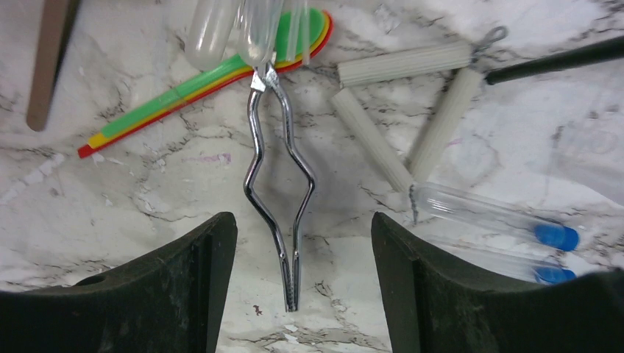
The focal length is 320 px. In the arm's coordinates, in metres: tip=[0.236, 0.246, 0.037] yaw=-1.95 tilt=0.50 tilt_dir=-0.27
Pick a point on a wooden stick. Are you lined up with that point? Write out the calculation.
Wooden stick: pixel (48, 59)
Going straight down, the gripper lands at: (306, 197)
Error right in the picture: about -0.117 m
Error up in the picture: about 0.071 m
Picture right, in the arm's axes = (cos(yaw), sin(yaw)) = (cos(-1.95), sin(-1.95)) = (-0.370, -0.929)
Picture up, in the arm's axes = (-sin(yaw), cos(yaw)) = (0.929, -0.370)
Move = error right * picture right + error up * picture up = -0.117 * (-0.370, -0.929) + 0.071 * (0.929, -0.370) = (0.109, 0.082) m
Target = tip + move = (0.236, 0.246) + (0.109, 0.082) = (0.345, 0.328) m
Distance to move = sqrt(0.109^2 + 0.082^2) = 0.136 m
Lined up (within 0.02 m)? 0.136 >= 0.02, so no
